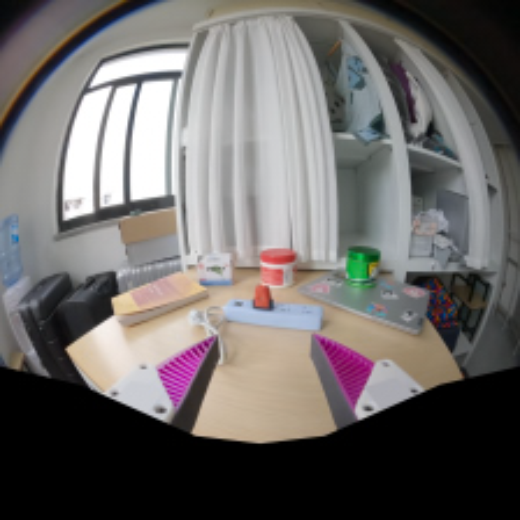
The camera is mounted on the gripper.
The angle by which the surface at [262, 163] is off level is 87 deg.
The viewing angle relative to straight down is 74 deg.
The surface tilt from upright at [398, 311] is 89 deg.
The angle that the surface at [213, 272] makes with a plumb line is 4 deg.
